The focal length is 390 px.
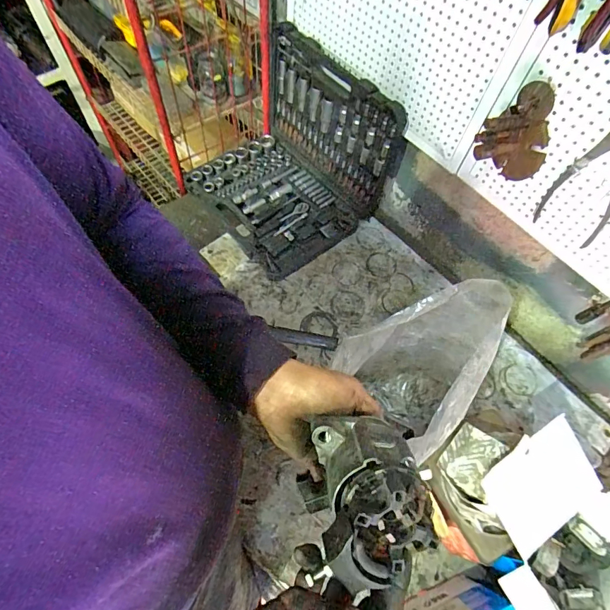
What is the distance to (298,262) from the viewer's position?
3.036 ft

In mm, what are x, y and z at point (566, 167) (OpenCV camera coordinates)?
(384, -202, 580)

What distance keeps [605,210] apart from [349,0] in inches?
22.18

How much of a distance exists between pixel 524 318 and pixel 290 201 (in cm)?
60.2

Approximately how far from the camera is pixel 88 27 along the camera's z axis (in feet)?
3.703

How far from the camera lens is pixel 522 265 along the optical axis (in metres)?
0.795

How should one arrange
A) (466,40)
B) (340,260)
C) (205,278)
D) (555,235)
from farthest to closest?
(340,260) > (555,235) > (466,40) > (205,278)

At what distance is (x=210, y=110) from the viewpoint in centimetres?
101.4

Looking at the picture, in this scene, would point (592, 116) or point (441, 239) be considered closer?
point (592, 116)

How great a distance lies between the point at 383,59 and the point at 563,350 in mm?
688

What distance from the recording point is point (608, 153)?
1.735 ft

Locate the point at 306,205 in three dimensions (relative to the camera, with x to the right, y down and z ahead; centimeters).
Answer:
(0.4, -24.6, 97.7)

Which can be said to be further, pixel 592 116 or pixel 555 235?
pixel 555 235

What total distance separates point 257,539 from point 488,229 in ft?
2.409

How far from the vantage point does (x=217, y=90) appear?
0.979m

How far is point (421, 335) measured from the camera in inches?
24.67

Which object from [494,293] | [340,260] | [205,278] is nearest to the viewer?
[205,278]

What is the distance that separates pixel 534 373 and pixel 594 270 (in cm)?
28.5

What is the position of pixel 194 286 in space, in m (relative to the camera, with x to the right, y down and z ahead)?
(-0.102, -0.017, 0.364)

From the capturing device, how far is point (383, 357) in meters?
0.697

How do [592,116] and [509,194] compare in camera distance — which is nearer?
[592,116]

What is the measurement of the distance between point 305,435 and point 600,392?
77.8 centimetres

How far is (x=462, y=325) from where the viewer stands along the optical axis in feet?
1.914
